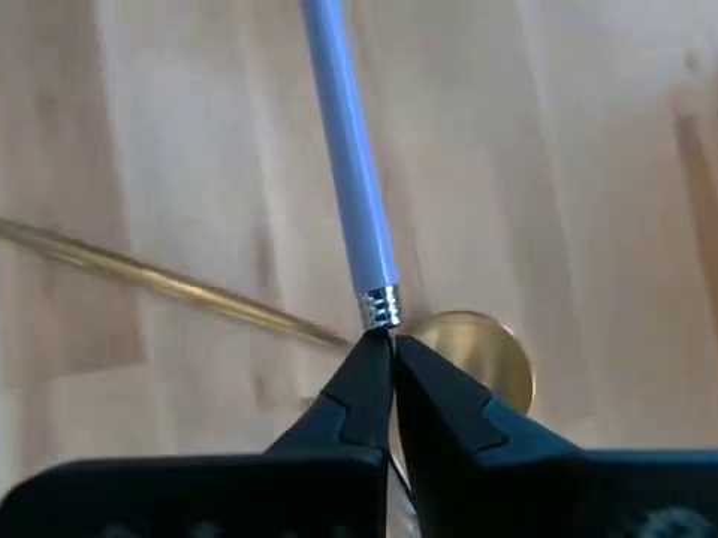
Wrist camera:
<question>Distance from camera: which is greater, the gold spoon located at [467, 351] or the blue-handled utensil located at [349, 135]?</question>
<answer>It would be the gold spoon.</answer>
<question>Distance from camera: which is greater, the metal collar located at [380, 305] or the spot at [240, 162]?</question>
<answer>It would be the spot at [240, 162].</answer>
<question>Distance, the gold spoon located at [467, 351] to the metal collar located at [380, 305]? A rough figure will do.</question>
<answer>They're about 2 inches apart.</answer>
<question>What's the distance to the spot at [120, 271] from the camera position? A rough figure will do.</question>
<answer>It's roughly 6 inches from the lens.</answer>
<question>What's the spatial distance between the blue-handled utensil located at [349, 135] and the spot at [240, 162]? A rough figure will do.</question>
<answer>Looks like 2 inches.</answer>
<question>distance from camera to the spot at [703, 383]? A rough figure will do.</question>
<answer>Its depth is about 6 inches.</answer>
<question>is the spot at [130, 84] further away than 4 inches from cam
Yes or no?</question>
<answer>Yes</answer>
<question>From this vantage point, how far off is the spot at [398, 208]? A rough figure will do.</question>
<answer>The camera is 6 inches from the spot at [398, 208].</answer>
